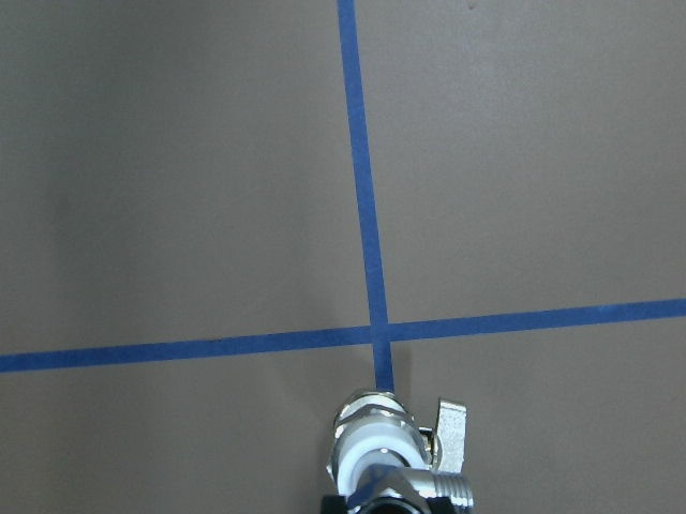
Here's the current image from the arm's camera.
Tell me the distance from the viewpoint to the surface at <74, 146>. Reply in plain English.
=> Measured from the camera, the surface at <74, 146> is 11.6 in away.
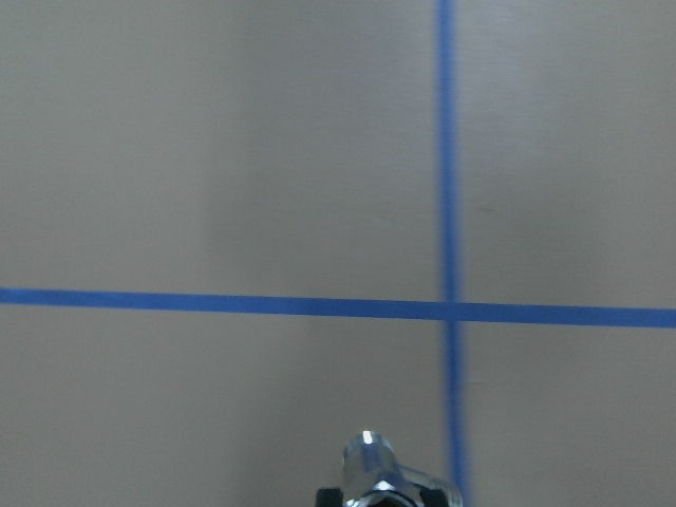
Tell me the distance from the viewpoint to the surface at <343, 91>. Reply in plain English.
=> Measured from the camera, the surface at <343, 91> is 11.4 in away.
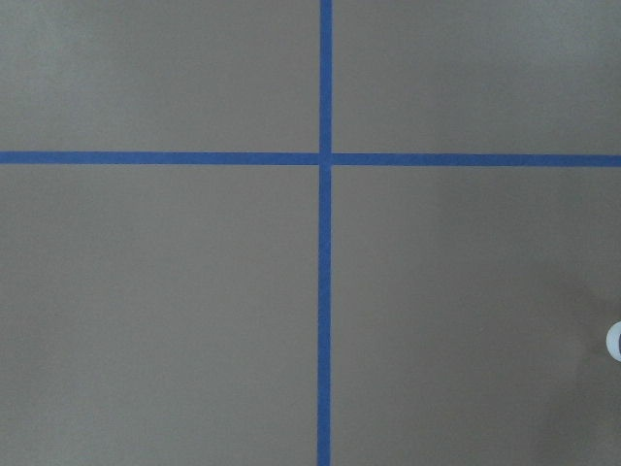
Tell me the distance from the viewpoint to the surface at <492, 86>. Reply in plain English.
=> Measured from the camera, the surface at <492, 86> is 15.0 in away.
